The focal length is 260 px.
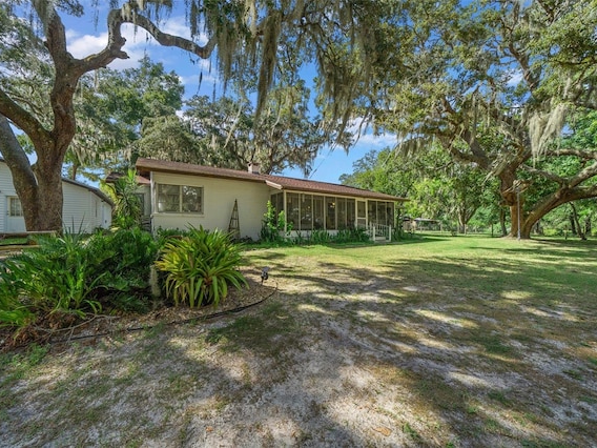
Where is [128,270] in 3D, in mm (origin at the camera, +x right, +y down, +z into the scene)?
(-2213, 606, 3246)

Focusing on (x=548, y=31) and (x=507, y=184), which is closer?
(x=548, y=31)

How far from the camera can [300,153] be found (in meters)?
21.4

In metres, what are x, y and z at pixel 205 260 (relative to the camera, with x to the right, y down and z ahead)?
(-1.27, 0.49, 3.44)

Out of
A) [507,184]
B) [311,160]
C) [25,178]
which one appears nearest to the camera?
[25,178]

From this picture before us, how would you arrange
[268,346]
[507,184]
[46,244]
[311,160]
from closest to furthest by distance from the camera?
[268,346] < [46,244] < [507,184] < [311,160]

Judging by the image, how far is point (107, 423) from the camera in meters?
1.52

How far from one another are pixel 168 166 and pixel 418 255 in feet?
31.9

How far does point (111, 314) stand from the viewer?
2922 millimetres

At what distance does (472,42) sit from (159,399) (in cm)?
1233

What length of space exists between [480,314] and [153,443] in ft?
12.4

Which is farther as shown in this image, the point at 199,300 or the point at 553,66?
the point at 553,66

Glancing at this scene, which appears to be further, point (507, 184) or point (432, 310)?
point (507, 184)

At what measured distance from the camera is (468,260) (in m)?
8.05

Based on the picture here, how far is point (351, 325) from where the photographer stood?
302cm

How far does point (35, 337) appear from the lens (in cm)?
241

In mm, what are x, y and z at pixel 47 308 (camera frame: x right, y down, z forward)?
(-2698, 908, 2635)

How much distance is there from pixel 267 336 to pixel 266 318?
446 millimetres

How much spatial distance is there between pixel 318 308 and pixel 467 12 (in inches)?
433

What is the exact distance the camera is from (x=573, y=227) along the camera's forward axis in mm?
29766

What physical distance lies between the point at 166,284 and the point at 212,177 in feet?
25.8

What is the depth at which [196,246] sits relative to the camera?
3532mm

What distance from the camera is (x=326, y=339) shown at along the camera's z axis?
8.74 ft
